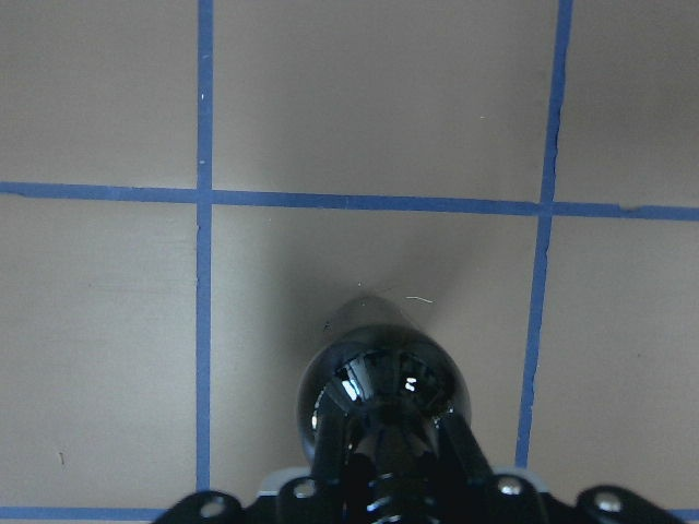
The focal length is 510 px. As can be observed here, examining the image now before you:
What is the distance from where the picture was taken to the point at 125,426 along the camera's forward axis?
37.0 cm

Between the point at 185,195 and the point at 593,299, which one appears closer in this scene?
the point at 185,195

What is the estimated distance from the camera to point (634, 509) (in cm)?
10.3

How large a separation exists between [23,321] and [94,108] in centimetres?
15.8

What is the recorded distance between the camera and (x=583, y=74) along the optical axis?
351 millimetres

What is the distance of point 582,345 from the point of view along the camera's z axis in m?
0.38

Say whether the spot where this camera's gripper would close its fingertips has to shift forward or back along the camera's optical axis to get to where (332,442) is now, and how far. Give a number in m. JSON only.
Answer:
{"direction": "back", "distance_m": 0.022}

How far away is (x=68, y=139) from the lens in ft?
1.12

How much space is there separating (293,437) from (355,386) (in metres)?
0.21

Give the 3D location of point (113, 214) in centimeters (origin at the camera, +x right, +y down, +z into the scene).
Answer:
(-16.6, -3.2, 34.8)

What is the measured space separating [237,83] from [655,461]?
42.3 cm

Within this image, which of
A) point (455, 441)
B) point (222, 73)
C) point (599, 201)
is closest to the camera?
point (455, 441)

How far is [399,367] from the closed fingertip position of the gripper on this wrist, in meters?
0.04

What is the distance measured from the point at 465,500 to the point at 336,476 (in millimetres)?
32

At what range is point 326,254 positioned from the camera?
36.0cm

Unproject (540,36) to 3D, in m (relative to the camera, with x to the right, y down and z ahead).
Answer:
(0.127, -0.154, 0.346)

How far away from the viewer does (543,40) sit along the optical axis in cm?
34.7

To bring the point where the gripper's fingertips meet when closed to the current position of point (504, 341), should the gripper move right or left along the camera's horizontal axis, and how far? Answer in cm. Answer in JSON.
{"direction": "right", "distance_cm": 9.9}

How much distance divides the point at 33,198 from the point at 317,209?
7.63 inches

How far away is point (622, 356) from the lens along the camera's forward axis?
38.1 cm

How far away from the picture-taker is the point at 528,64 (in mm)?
348

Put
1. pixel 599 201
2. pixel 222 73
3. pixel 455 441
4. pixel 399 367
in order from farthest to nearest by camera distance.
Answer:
pixel 599 201 > pixel 222 73 > pixel 399 367 > pixel 455 441

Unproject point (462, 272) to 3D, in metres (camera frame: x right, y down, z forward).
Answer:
(0.078, 0.008, 0.366)

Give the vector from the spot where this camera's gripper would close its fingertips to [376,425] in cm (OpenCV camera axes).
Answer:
(-0.5, -0.5, 0.4)

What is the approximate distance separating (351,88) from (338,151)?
0.04 meters

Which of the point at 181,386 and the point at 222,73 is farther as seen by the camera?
the point at 181,386
